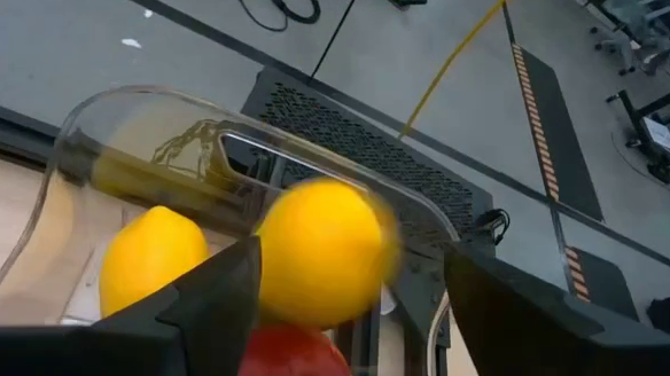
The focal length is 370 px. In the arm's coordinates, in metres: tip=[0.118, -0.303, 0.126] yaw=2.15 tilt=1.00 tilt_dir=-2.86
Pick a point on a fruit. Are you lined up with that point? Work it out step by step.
Fruit: at (157, 248)
Going straight down, the gripper lands at: (318, 282)
Gap right in the image ≈ -0.056 m
Gap up in the image ≈ 0.024 m
Image right, in the arm's axes = (cos(yaw), sin(yaw)) = (cos(2.15), sin(2.15)) = (-0.547, 0.837)
Image up, in the arm's axes = (-sin(yaw), cos(yaw)) = (-0.837, -0.547)
Move = gap right × image right + gap up × image up = -0.056 × (-0.547, 0.837) + 0.024 × (-0.837, -0.547) = (0.011, -0.060) m
New position = tip + move = (0.118, -0.303) + (0.011, -0.060) = (0.129, -0.363) m
Distance to move = √(0.011² + (-0.060)²) = 0.061 m
Lined up (within 0.02 m)? 0.061 ≥ 0.02, so no
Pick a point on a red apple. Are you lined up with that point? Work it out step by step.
Red apple: at (293, 363)
Going straight down, the gripper lands at: (318, 282)
Gap right in the image ≈ 0.001 m
Gap up in the image ≈ -0.024 m
Image right, in the arm's axes = (cos(yaw), sin(yaw)) = (cos(2.15), sin(2.15)) = (-0.547, 0.837)
Image up, in the arm's axes = (-sin(yaw), cos(yaw)) = (-0.837, -0.547)
Move = gap right × image right + gap up × image up = 0.001 × (-0.547, 0.837) + (-0.024) × (-0.837, -0.547) = (0.020, 0.014) m
New position = tip + move = (0.118, -0.303) + (0.020, 0.014) = (0.138, -0.289) m
Distance to move = √(0.020² + 0.014²) = 0.024 m
Lined up (within 0.02 m)? 0.024 ≥ 0.02, so no
